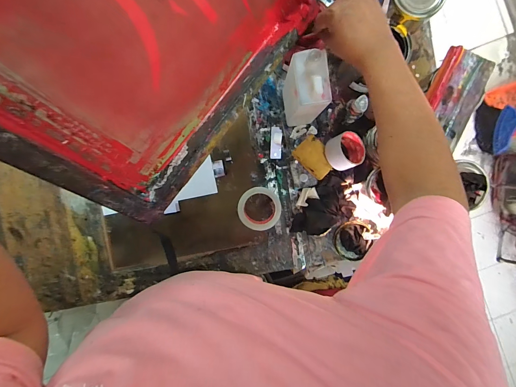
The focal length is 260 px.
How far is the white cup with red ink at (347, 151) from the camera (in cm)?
62.5
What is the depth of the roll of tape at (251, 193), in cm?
66.3
